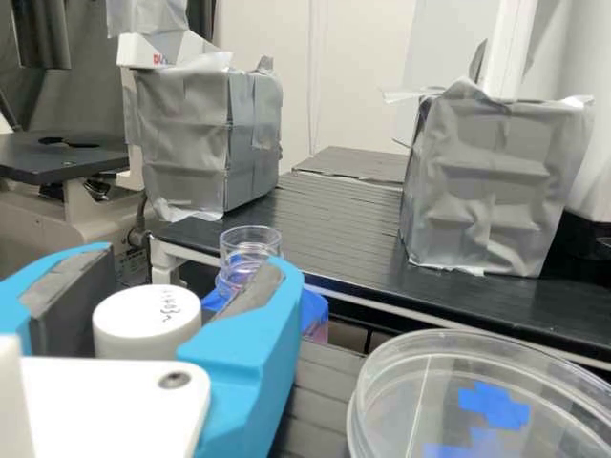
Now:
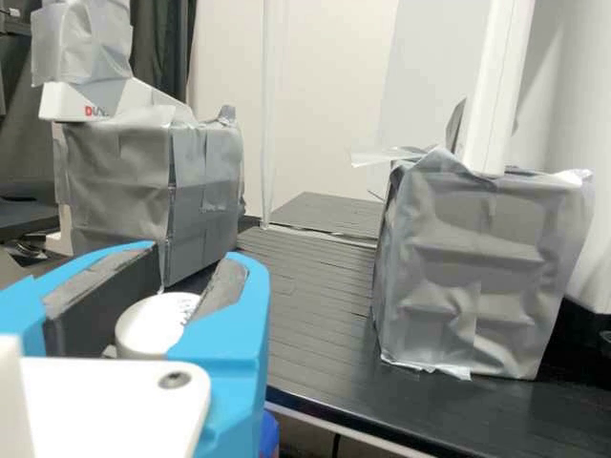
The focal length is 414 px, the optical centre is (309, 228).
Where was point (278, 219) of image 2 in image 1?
[310, 167]
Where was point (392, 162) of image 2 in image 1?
[420, 98]
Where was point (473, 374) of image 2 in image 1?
[485, 273]
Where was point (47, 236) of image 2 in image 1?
[117, 174]
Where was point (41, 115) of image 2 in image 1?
[119, 62]
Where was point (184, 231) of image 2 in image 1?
[238, 165]
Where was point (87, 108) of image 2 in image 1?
[155, 56]
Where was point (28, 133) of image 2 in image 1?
[64, 95]
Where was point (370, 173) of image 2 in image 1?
[396, 121]
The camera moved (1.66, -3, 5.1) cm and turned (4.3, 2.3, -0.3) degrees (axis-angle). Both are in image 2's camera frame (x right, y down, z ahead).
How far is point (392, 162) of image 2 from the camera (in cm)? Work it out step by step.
Same point in image 1: (420, 98)
Lens distortion: small
Without the rotation = (420, 98) rotated by (-4.3, -2.3, 0.3) degrees = (401, 133)
Shift in y = 133 - 162 = -29 px
Pixels from centre = 133 - 228 = -95 px
Depth = (focal length * move down - pixels from centre * move ahead) / shift = (414 * (-3) - (-95) * 5.1) / (-29) = (-1242 - (-484.5)) / (-29) = -757.5 / (-29) = 26.1 cm
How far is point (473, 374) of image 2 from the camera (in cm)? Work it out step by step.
Same point in image 1: (485, 273)
Lens distortion: small
Without the rotation = (485, 273) rotated by (-4.3, -2.3, 0.3) degrees = (467, 305)
Shift in y = 305 - 374 = -69 px
Pixels from centre = 305 - 228 = 77 px
Depth = (focal length * move down - pixels from centre * move ahead) / shift = (414 * (-3) - 77 * 5.1) / (-69) = (-1242 - 392.7) / (-69) = -1634.7 / (-69) = 23.7 cm
